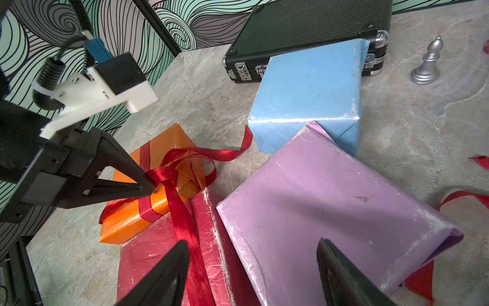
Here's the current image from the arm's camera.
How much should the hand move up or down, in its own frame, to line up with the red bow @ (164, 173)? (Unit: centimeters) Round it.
It's 3 centimeters down.
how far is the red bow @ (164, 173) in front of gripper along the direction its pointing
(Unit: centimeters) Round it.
Approx. 12 centimeters.
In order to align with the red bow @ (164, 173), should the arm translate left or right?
Left, as far as I can tell.
